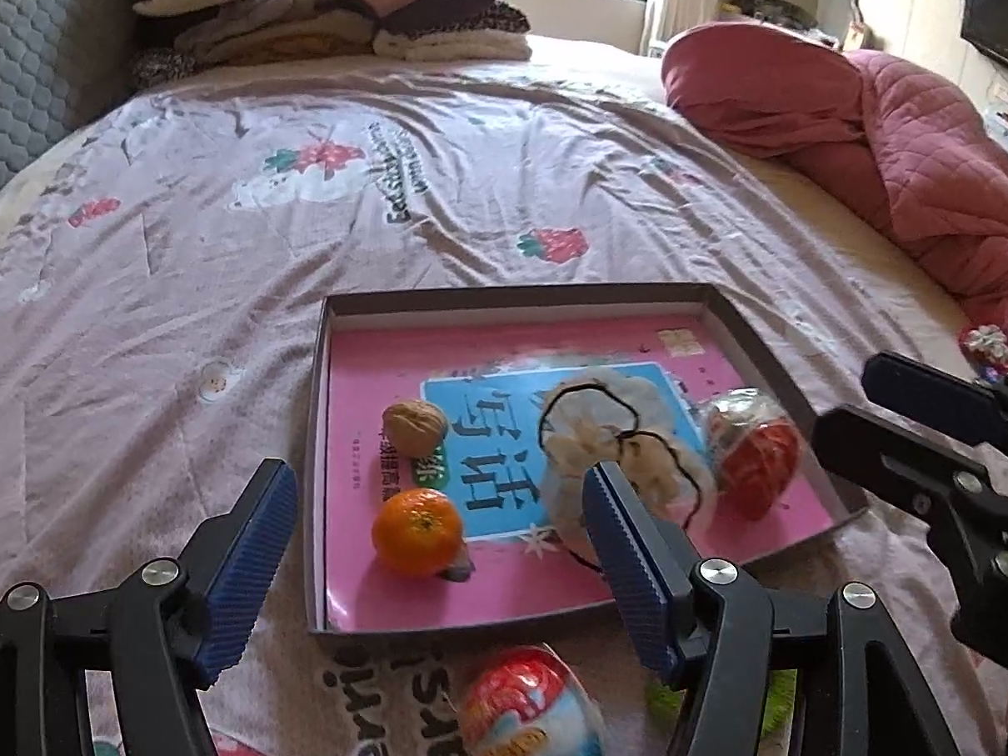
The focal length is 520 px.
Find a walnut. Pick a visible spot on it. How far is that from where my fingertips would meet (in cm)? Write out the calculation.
Where the fingertips would meet: pixel (444, 468), depth ≈ 13.1 cm
Walnut: pixel (413, 426), depth ≈ 26.4 cm
Forward = object depth - fingertip depth = 26.4 - 13.1 = 13.3 cm
Right of the fingertips ≈ -1.6 cm
Down from the fingertips ≈ 1.3 cm
Distance = √(forward² + right² + down²) = √(13.3² + (-1.6)² + 1.3²) = 13.5 cm
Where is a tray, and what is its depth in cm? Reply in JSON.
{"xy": [464, 351], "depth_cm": 34.6}
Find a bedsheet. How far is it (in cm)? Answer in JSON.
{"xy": [47, 441], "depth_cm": 24.8}
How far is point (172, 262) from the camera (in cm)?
39.8
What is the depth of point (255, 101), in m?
0.72
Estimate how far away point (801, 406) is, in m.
0.28
